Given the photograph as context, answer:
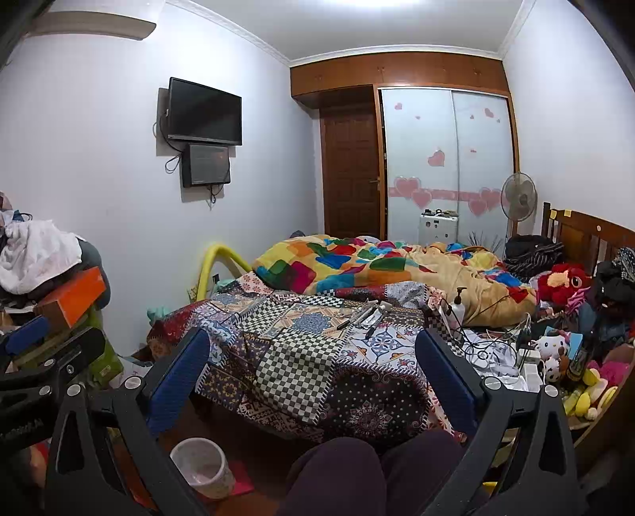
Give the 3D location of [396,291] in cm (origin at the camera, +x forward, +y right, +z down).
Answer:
(87.2, 32.4, 10.6)

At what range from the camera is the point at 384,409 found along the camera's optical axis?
471mm

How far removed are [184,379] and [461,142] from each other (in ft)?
8.950

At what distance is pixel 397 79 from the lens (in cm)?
192.2

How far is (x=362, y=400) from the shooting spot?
1.641ft

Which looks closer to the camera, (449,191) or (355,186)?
(449,191)

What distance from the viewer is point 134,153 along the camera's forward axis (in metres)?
1.006

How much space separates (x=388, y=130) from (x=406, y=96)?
18.09 inches

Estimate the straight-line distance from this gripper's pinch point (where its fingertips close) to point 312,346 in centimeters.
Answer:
53.5

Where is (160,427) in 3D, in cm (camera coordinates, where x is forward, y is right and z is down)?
(6.6, -5.8, 6.4)

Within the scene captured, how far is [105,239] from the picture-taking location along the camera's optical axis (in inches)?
36.80

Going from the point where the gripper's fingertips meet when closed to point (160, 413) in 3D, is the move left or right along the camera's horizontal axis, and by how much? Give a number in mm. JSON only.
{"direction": "left", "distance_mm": 59}

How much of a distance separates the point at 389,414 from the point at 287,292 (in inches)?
29.28

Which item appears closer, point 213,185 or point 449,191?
point 213,185

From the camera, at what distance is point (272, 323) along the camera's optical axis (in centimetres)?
76.1

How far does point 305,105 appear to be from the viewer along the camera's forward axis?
9.113 ft

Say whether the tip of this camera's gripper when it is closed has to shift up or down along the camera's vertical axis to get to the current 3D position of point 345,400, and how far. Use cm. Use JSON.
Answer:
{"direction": "down", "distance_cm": 28.9}

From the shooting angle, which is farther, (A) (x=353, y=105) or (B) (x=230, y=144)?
(A) (x=353, y=105)

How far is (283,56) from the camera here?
207.2 cm

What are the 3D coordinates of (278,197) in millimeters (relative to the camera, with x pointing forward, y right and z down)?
(2441, -323, -678)

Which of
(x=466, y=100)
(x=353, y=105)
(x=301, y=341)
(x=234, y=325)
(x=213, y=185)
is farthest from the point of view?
(x=353, y=105)

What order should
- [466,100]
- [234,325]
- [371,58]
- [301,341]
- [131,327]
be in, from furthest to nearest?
[371,58]
[466,100]
[131,327]
[234,325]
[301,341]

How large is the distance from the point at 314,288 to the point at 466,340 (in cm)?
65.1

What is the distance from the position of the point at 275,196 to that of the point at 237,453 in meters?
2.215

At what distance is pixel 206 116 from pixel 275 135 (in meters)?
1.052

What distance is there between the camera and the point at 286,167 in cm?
253.8

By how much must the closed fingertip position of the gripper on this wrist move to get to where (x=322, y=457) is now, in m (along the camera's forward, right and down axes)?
(0.167, 0.019, 0.271)
